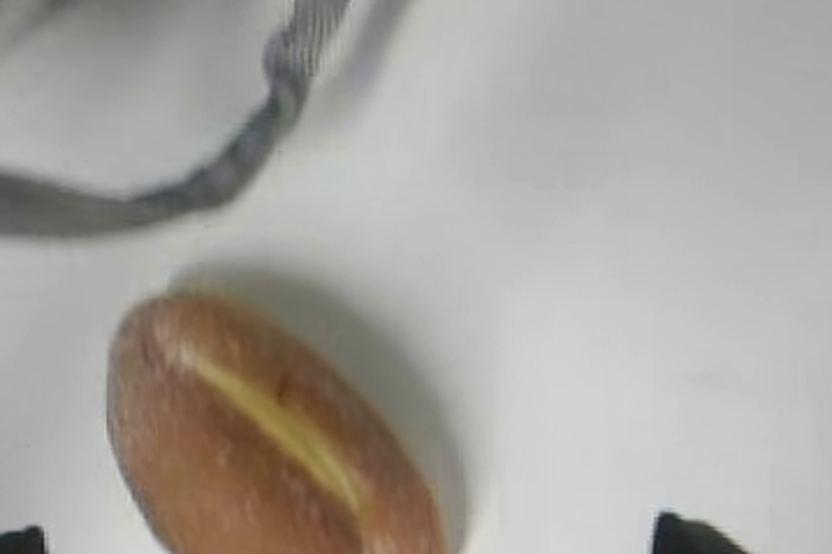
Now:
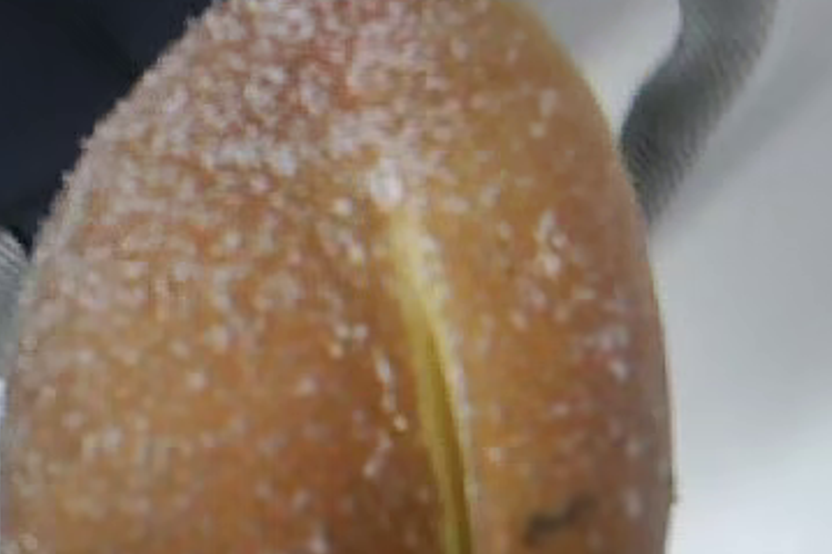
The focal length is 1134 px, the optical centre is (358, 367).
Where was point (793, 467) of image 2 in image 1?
[554, 140]
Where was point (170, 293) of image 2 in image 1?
moved
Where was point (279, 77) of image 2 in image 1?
moved
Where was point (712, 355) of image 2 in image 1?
[452, 66]
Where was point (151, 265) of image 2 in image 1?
moved
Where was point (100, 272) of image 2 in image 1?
moved
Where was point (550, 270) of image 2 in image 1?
moved
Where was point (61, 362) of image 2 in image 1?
moved
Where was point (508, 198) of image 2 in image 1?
moved
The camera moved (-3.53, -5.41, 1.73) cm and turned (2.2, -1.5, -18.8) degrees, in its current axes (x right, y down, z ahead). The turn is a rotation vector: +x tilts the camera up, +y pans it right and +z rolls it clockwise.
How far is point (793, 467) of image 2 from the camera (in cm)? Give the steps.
Same point in image 1: (554, 140)
Lens distortion: small
With the camera's turn undone = (554, 140) rotated by (-2.2, 1.5, 18.8) degrees = (639, 263)
Parallax in y = 263 - 467 = -204 px
Pixels from centre = 263 - 367 = -104 px
Depth = (focal length · move down - pixels from centre · move ahead) / parallax = (1134 · (-5.41) - (-104) · 1.73) / (-204) = (-6134.94 - (-179.92)) / (-204) = -5955.02 / (-204) = 29.2 cm
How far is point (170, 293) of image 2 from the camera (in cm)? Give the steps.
Same point in image 1: it moved, so can't triangulate
Depth by eye ≈ 7.8 cm
